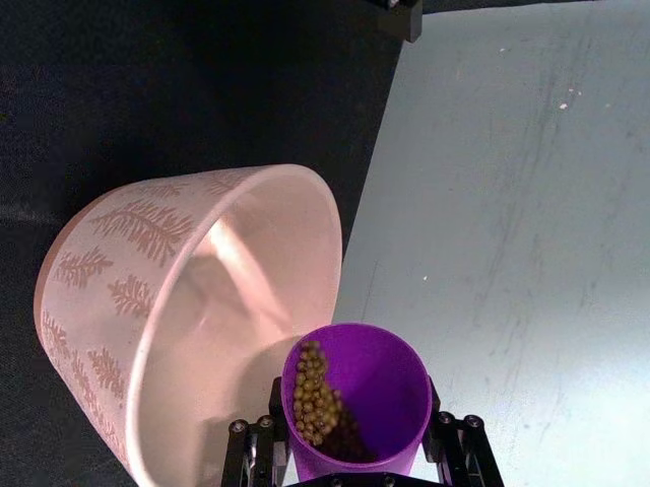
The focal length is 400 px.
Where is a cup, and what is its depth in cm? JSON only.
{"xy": [210, 299], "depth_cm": 22.5}
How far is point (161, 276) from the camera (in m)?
0.106
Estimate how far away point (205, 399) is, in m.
0.195
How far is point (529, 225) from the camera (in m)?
0.639
